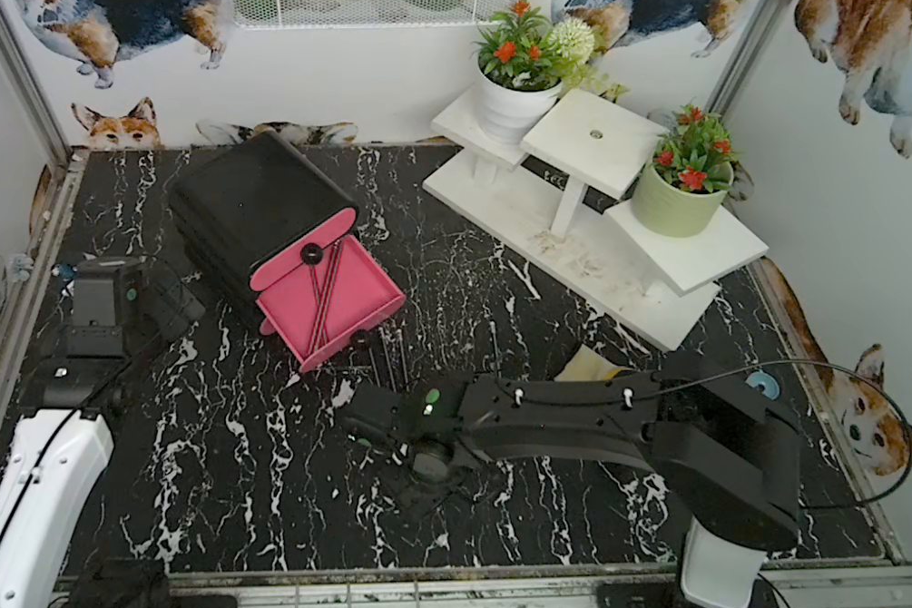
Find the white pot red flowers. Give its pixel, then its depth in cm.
(524, 62), 92.1 cm
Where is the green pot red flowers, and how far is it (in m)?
(681, 189), 0.833 m
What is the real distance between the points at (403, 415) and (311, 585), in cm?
27.7
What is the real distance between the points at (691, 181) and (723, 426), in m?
0.398
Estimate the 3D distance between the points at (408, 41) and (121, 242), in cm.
57.3
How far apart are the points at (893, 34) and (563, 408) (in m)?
0.712
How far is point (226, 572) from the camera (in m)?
0.797
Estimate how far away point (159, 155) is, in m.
1.236
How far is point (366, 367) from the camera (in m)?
0.963
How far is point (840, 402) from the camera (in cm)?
96.2
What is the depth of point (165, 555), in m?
0.807
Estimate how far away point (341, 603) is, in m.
0.781
